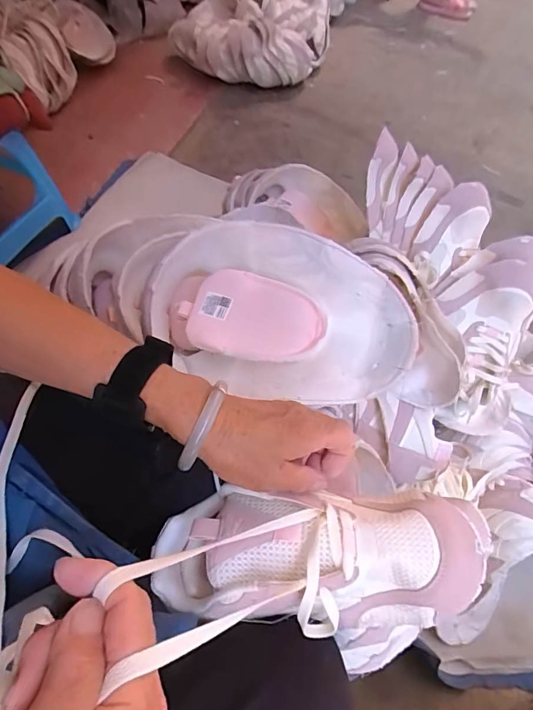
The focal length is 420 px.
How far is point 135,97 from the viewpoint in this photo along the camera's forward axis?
4.251ft

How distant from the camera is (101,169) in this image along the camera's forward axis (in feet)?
3.804

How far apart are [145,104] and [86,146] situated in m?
0.244

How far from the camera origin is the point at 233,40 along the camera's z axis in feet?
4.366

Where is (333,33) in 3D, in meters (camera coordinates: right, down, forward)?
(0.273, -1.310, 1.728)

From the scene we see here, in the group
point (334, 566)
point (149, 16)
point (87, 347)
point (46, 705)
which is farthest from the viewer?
point (149, 16)

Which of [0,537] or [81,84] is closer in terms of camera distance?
[0,537]

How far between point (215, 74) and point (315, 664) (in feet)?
4.915

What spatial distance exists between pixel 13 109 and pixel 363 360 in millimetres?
796

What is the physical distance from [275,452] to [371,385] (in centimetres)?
10.9

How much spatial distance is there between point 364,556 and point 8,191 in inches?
45.99

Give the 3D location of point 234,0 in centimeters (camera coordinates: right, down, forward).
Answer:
(-11.4, -125.5, 150.5)

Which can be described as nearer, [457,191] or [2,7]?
[457,191]

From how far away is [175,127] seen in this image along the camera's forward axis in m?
1.187

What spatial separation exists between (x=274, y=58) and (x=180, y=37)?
33.2 centimetres

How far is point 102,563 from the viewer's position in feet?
0.648

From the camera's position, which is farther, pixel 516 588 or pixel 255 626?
pixel 516 588

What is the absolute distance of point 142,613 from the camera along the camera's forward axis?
0.614 feet

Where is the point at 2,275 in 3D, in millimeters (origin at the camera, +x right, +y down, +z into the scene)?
(-169, -51, 270)

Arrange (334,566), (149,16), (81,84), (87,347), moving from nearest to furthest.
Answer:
(87,347) < (334,566) < (81,84) < (149,16)

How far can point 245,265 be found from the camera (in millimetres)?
396

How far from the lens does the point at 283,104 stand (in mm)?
1292

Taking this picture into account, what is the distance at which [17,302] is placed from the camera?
26.6 cm
